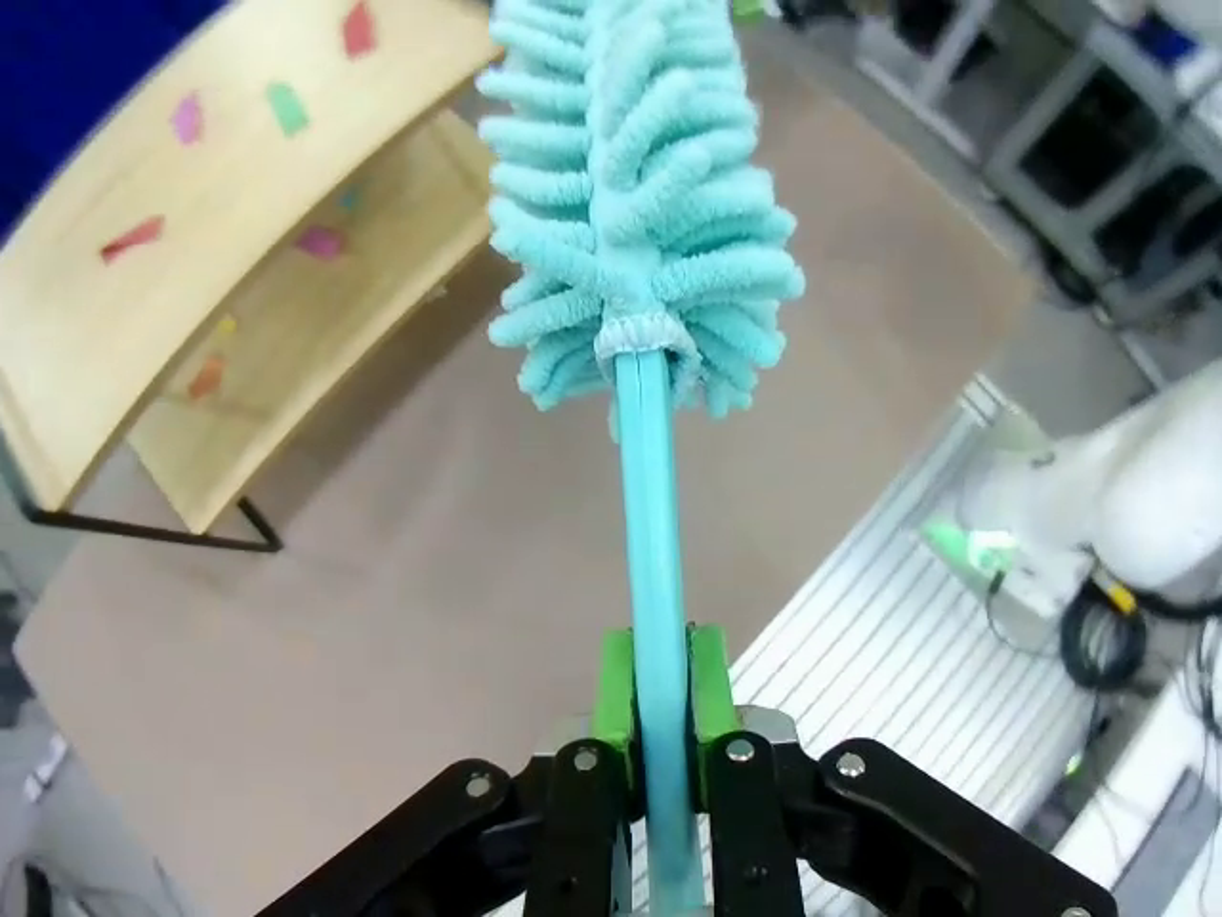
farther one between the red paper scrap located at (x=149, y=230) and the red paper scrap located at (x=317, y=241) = red paper scrap located at (x=317, y=241)
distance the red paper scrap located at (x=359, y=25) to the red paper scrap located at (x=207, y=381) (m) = 0.308
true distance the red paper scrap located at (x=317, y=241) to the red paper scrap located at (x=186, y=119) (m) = 0.185
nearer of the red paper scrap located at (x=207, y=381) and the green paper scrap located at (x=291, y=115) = green paper scrap
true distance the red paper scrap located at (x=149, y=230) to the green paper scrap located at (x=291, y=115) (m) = 0.108
